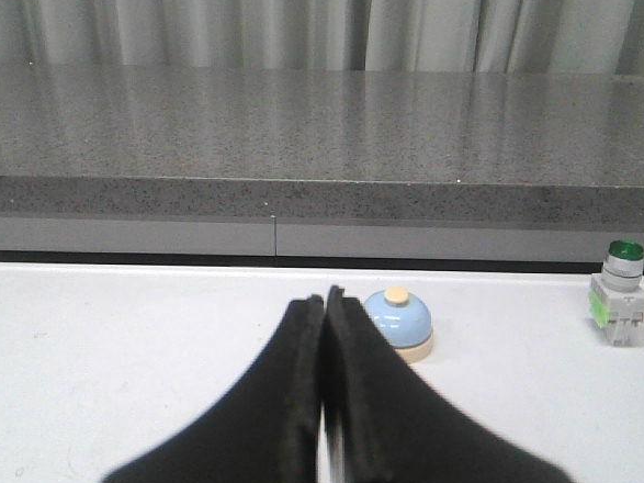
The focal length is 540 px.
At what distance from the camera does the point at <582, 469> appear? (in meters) 0.340 meters.
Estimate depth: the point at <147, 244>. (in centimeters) 55.6 centimeters.
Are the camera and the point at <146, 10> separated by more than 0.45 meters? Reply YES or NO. YES.
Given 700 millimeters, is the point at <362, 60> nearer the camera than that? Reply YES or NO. NO.
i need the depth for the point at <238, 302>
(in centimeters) 49.8 centimeters.
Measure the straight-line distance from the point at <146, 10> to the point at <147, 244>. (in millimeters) 690 millimeters.
